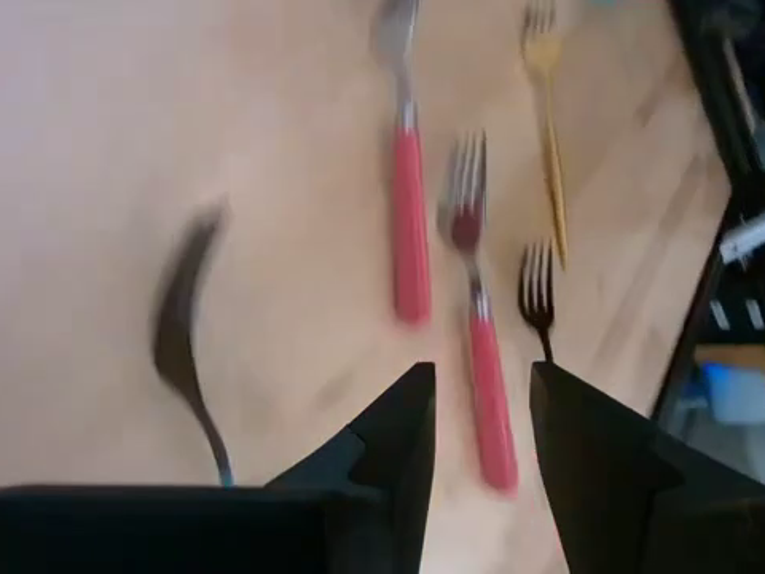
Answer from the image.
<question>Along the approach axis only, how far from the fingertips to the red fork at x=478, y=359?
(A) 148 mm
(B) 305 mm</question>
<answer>(A)</answer>
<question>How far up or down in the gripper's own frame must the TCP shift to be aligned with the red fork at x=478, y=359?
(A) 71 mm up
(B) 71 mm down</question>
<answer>(B)</answer>
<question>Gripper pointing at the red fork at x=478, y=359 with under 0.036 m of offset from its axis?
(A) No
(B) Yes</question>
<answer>(A)</answer>
